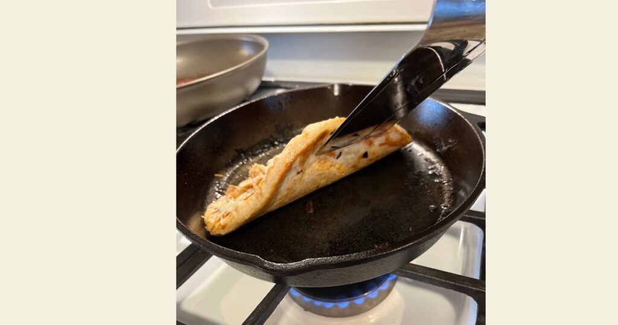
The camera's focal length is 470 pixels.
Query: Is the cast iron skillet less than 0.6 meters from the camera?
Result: yes
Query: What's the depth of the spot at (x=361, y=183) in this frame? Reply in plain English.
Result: From the viewpoint of this photo, the spot at (x=361, y=183) is 0.407 meters away.
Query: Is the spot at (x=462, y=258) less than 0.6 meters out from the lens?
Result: yes
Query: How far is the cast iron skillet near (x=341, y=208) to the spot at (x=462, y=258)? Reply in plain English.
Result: The cast iron skillet near (x=341, y=208) and the spot at (x=462, y=258) are 0.104 meters apart.
